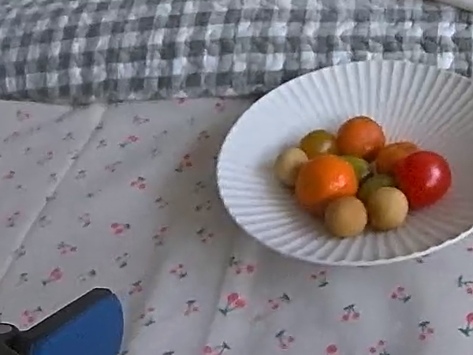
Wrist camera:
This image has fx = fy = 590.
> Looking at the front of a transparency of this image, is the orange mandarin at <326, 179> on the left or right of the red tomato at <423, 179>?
left
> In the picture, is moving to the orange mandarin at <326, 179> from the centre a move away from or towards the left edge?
away from
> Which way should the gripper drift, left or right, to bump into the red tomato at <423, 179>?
right
